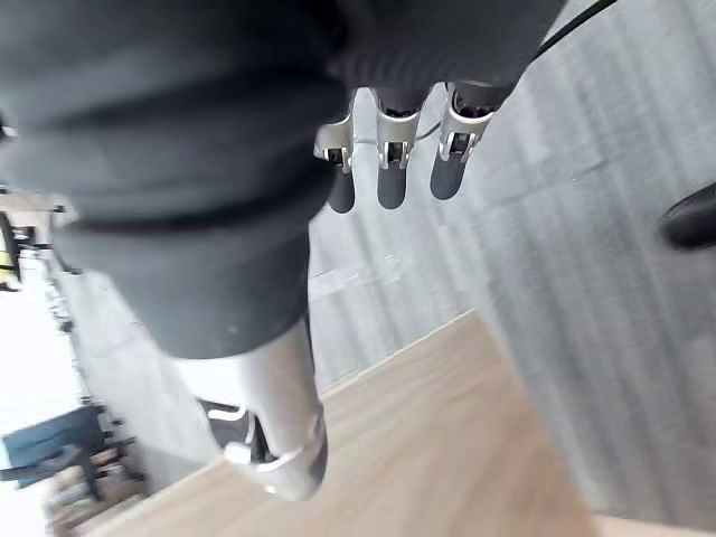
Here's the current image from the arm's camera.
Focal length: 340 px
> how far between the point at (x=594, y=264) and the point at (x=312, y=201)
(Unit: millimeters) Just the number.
605
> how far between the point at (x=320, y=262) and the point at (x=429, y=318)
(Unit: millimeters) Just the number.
344
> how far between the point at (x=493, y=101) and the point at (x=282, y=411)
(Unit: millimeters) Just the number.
112
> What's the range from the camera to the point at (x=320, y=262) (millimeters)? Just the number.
931
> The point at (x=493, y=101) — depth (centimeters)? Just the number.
10.9
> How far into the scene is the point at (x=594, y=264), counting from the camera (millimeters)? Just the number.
528
